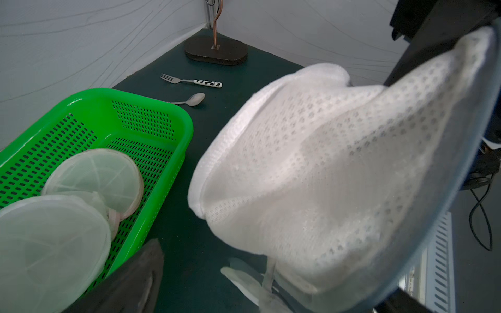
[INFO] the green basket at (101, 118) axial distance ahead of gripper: 11.8 in
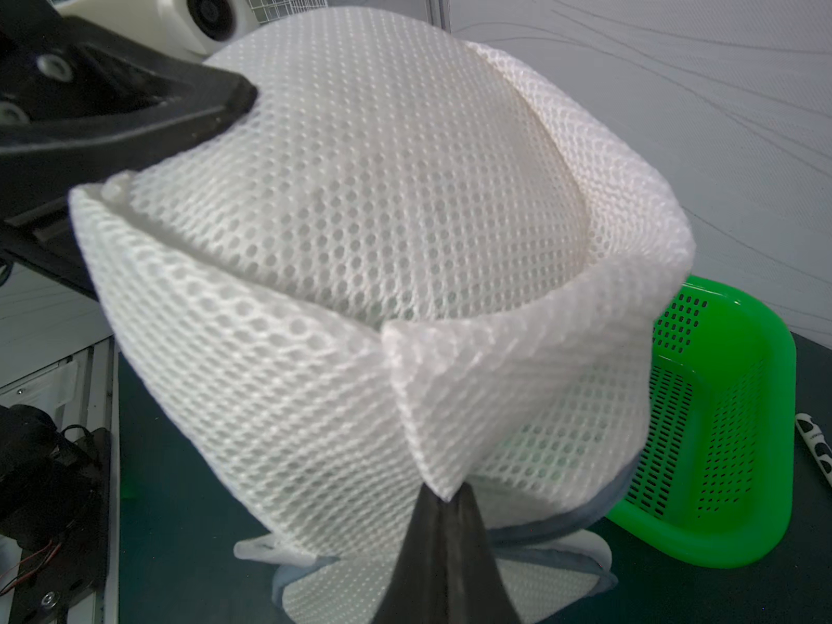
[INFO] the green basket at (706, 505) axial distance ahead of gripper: 5.2 in
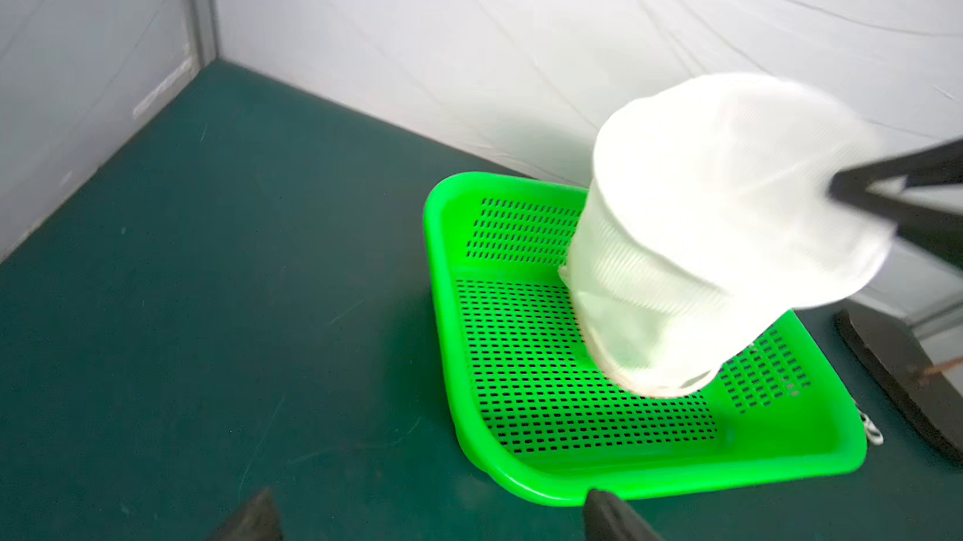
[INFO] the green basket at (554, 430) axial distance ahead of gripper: 7.6 in
